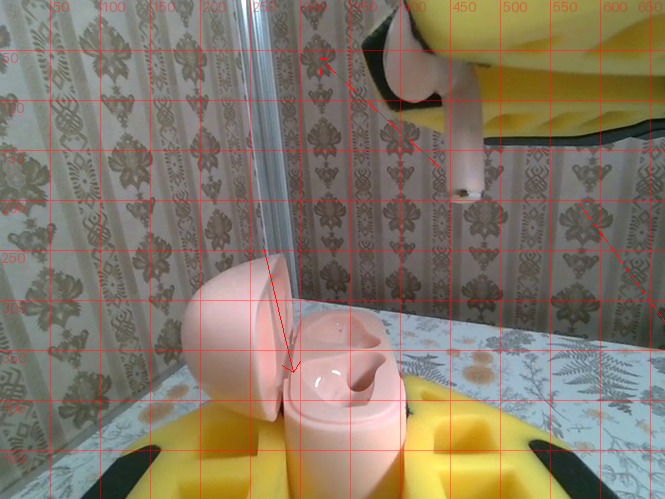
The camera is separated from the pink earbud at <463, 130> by 0.062 meters.
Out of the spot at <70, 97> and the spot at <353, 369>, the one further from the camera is the spot at <70, 97>.
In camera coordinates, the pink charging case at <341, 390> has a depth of 0.071 meters.
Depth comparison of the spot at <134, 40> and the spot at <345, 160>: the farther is the spot at <345, 160>.
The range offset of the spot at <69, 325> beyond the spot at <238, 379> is 0.415 meters.
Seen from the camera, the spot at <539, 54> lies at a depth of 0.053 meters.
